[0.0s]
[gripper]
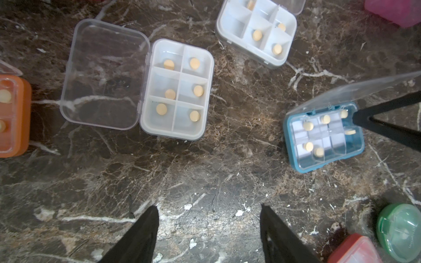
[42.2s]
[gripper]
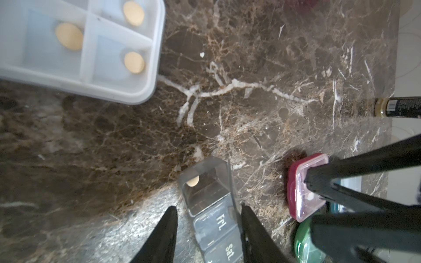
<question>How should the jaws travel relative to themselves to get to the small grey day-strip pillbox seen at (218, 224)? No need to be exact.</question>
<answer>You'd move 1 cm right, 2 cm down and 1 cm forward.</answer>
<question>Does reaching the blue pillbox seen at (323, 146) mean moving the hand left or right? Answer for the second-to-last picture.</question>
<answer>Right!</answer>
